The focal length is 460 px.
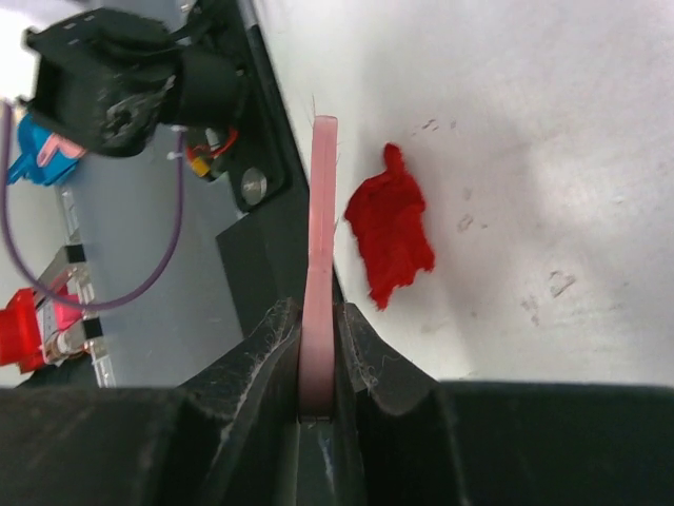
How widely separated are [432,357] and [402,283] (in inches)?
2.03

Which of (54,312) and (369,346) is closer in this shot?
(369,346)

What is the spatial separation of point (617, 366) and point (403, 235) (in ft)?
0.421

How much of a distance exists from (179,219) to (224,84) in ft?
0.602

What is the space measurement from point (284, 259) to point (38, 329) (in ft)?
2.233

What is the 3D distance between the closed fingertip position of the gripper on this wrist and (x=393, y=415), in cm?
11.0

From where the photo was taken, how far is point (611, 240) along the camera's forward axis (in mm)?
213

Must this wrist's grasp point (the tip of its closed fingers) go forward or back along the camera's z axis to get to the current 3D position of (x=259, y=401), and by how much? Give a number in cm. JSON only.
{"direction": "back", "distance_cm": 8.2}

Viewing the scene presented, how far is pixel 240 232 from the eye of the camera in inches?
16.20

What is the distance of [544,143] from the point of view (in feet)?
0.749

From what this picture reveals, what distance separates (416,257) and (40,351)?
2.614 feet

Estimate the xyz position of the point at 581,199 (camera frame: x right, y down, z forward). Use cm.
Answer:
(11.7, -2.5, 22.0)

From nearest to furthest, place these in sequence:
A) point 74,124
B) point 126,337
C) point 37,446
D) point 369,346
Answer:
point 37,446 → point 369,346 → point 74,124 → point 126,337

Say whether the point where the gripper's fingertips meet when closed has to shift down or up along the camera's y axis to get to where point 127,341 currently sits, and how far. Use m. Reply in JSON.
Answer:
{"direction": "down", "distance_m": 0.106}

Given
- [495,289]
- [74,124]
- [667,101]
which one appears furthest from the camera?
[74,124]

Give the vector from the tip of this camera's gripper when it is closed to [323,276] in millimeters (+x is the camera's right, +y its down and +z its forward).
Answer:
(3, -10, 2)

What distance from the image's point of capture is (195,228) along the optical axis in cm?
47.0

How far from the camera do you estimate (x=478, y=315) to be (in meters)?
0.263

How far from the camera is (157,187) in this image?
1.716ft

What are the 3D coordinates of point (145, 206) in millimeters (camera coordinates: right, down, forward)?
(-233, -57, 549)

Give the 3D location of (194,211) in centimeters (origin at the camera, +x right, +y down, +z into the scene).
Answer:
(-14.8, -4.3, 46.9)

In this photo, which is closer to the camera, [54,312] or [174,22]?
[174,22]

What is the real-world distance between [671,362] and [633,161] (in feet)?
0.294

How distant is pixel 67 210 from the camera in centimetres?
76.4

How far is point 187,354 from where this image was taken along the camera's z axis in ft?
1.675

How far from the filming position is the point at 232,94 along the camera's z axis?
35.9 cm

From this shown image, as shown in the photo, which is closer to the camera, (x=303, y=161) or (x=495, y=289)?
(x=495, y=289)
